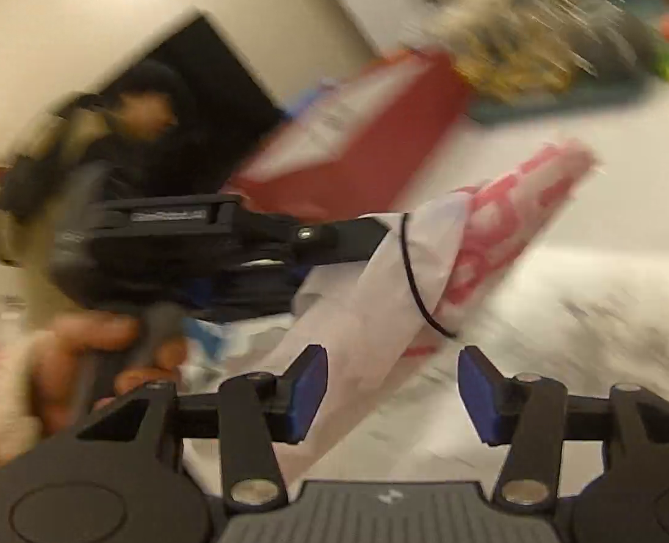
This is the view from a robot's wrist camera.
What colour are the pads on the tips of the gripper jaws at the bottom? Dark blue
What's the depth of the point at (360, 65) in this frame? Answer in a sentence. The point at (360, 65) appears at a camera distance of 2223 mm.
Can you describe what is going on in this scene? A hand on the left holds a black gripper-like tool, next to a white wrapped bundle with a dark band around it. The view is tilted and blurry, with a person in dark headwear in the background and a pale surface on the right. The dark jaws of the camera's own gripper show along the bottom.
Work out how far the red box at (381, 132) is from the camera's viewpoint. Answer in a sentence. The scene depth at the red box at (381, 132) is 481 mm.
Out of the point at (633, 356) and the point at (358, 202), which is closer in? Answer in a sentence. Of the two, the point at (633, 356) and the point at (358, 202), the one nearest the camera is the point at (633, 356).
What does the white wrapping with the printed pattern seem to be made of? It looks like thin paper or plastic.
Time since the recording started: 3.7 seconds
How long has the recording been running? It has been running for 3.7 seconds.
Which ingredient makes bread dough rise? Yeast
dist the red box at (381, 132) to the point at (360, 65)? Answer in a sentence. The point at (360, 65) lies at a distance from the red box at (381, 132) of about 1974 mm.
